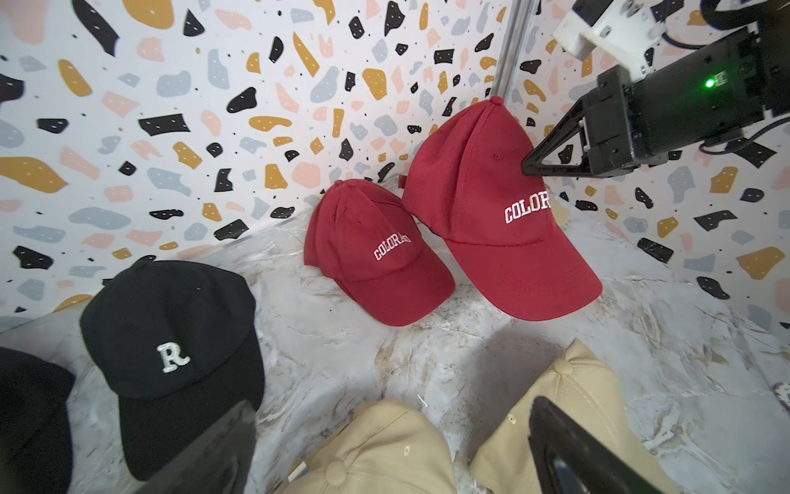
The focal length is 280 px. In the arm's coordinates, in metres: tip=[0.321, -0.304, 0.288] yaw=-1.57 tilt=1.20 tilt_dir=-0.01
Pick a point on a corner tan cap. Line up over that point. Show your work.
Corner tan cap: pixel (580, 383)
Where the gripper would land: (387, 477)
Error right in the image ≈ 0.179 m
Error up in the image ≈ 0.063 m
Image right, in the arm's axes = (cos(yaw), sin(yaw)) = (cos(-1.57), sin(-1.57)) = (0.001, -1.000)
Image up, in the arm's axes = (-sin(yaw), cos(yaw)) = (1.000, 0.001)
Move = error right · image right + error up · image up = 0.179 · (0.001, -1.000) + 0.063 · (1.000, 0.001) = (0.063, -0.179) m
Goal = tip + move = (0.321, -0.304) + (0.063, -0.179) = (0.384, -0.483) m
Length of the move = √(0.063² + (-0.179)²) = 0.190 m
Lined up to begin with (within 0.02 m)? 0.190 ≥ 0.02, so no
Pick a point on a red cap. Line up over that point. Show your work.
Red cap: pixel (484, 206)
Where the gripper would land: (387, 477)
Error right in the image ≈ 0.105 m
Error up in the image ≈ 0.214 m
Image right, in the arm's axes = (cos(yaw), sin(yaw)) = (cos(-1.57), sin(-1.57)) = (0.001, -1.000)
Image up, in the arm's axes = (-sin(yaw), cos(yaw)) = (1.000, 0.001)
Move = error right · image right + error up · image up = 0.105 · (0.001, -1.000) + 0.214 · (1.000, 0.001) = (0.214, -0.105) m
Goal = tip + move = (0.321, -0.304) + (0.214, -0.105) = (0.535, -0.409) m
Length of the move = √(0.214² + (-0.105)²) = 0.238 m
Lined up to begin with (within 0.02 m)? 0.238 ≥ 0.02, so no
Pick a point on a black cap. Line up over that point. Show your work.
Black cap: pixel (168, 328)
Where the gripper would land: (387, 477)
Error right in the image ≈ -0.255 m
Error up in the image ≈ 0.132 m
Image right, in the arm's axes = (cos(yaw), sin(yaw)) = (cos(-1.57), sin(-1.57)) = (0.001, -1.000)
Image up, in the arm's axes = (-sin(yaw), cos(yaw)) = (1.000, 0.001)
Move = error right · image right + error up · image up = -0.255 · (0.001, -1.000) + 0.132 · (1.000, 0.001) = (0.132, 0.255) m
Goal = tip + move = (0.321, -0.304) + (0.132, 0.255) = (0.453, -0.049) m
Length of the move = √(0.132² + 0.255²) = 0.287 m
Lined up to begin with (within 0.02 m)? 0.287 ≥ 0.02, so no
